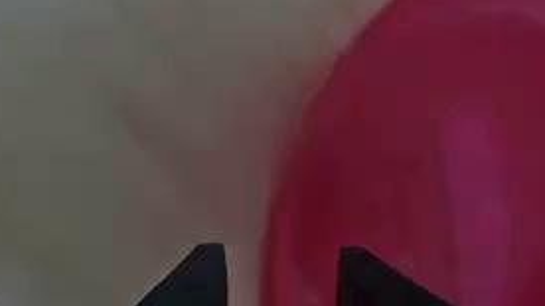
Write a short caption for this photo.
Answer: Gripper tips near a curved reddish-pink object
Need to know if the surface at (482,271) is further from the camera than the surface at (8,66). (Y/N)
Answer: Y.
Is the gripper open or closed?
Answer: Open
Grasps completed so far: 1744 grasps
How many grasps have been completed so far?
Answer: 1744 grasps
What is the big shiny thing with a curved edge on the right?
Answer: A smooth reddish-pink object, probably a bowl
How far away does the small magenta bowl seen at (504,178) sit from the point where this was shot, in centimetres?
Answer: 15.5cm.
